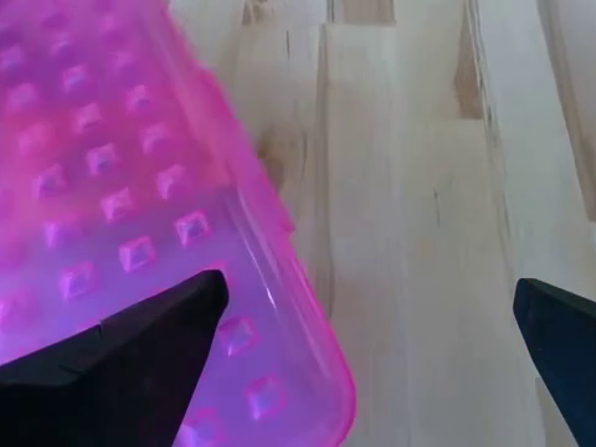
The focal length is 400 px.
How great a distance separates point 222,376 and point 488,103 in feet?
0.545

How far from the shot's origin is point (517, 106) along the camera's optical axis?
0.183m

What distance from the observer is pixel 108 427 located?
0.217 feet

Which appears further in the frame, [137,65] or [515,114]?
[515,114]

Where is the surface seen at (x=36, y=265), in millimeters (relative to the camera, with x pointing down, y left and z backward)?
(13, 79, -130)

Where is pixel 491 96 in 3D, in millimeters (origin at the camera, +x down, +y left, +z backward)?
(-62, -94, -186)

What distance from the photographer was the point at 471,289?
155 millimetres

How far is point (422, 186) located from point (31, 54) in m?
0.158

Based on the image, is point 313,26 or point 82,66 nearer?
point 82,66

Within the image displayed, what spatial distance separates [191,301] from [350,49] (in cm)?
15.8

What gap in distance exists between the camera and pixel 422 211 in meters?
0.168

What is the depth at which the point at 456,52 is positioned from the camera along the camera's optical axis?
0.196 meters

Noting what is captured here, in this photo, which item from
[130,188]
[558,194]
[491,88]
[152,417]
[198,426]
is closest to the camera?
[152,417]

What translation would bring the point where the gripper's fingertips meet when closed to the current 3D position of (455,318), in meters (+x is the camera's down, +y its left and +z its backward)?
(0.017, -0.040, -0.045)

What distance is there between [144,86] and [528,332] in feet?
0.483

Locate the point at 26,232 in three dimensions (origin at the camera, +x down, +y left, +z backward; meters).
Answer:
(0.003, 0.084, -0.133)

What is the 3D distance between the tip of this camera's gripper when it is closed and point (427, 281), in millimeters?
59

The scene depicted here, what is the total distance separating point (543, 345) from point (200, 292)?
8.2cm

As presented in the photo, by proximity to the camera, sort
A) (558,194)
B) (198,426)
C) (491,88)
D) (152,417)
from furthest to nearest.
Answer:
(491,88), (558,194), (198,426), (152,417)

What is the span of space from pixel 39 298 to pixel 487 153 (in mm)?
178

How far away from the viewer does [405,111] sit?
18.6cm

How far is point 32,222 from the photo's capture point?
0.134 m

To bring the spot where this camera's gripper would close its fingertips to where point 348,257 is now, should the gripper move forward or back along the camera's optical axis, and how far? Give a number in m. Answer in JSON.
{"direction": "forward", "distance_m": 0.056}

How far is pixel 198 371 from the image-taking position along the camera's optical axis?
0.314ft

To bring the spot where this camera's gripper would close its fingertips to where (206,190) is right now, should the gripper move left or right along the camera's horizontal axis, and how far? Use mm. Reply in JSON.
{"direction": "left", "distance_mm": 51}

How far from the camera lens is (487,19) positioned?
0.203m

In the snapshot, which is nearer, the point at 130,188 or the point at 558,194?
the point at 130,188
